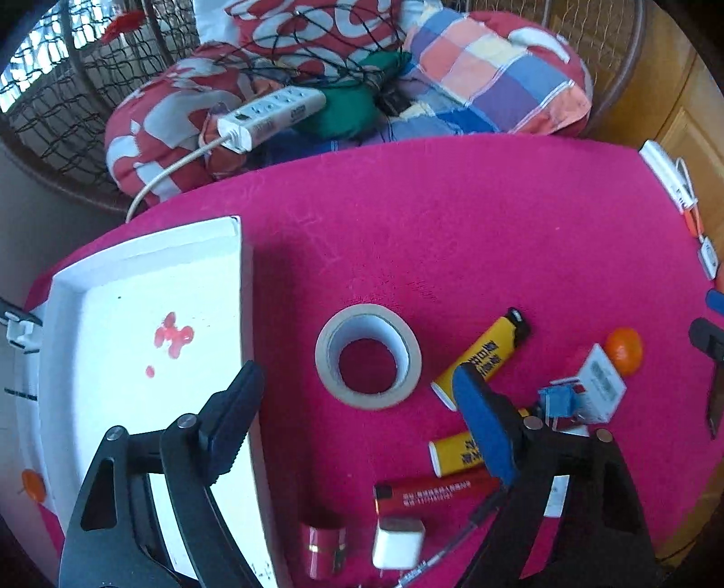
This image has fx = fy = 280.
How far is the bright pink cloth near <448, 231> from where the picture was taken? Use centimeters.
20.1 centimeters
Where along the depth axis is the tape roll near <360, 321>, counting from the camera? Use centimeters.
14.1 centimeters
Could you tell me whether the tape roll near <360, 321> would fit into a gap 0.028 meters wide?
no
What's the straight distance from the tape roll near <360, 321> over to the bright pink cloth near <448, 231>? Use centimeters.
11.0 centimeters
